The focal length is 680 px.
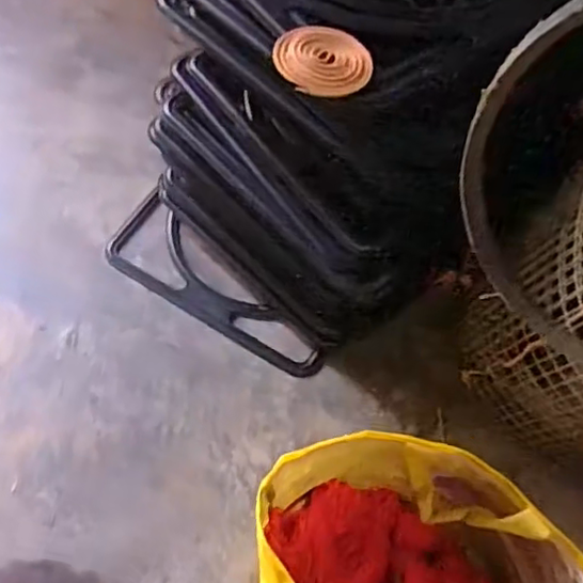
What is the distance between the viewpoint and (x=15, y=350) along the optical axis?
0.82 metres

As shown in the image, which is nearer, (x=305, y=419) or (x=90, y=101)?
(x=305, y=419)

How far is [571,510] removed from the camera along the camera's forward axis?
0.77 meters

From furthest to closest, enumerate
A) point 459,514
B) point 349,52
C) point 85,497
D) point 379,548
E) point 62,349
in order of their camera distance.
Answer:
1. point 62,349
2. point 85,497
3. point 379,548
4. point 459,514
5. point 349,52

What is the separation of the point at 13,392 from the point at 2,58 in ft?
1.99

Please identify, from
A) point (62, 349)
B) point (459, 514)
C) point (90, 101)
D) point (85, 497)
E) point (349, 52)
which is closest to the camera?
point (349, 52)

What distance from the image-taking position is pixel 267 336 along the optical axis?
854 mm

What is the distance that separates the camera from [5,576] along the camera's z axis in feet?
0.99

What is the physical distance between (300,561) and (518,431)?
0.959 ft

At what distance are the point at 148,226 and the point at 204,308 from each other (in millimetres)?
145

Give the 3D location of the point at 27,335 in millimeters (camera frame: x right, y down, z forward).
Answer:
(-339, 56, 835)

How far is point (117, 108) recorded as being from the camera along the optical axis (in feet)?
3.58

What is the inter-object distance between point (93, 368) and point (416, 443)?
449mm

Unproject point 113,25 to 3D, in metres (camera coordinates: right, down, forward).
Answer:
(-0.290, -0.430, 1.103)

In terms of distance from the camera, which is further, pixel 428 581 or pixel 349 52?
pixel 428 581

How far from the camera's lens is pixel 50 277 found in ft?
2.92

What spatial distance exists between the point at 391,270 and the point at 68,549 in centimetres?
47.8

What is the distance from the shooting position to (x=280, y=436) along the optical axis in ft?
2.58

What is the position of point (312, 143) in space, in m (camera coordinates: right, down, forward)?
(0.020, -0.160, 0.763)

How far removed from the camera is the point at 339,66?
553 millimetres

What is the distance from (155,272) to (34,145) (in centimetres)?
33.0

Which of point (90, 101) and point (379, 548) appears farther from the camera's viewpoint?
point (90, 101)

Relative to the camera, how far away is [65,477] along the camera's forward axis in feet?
2.48
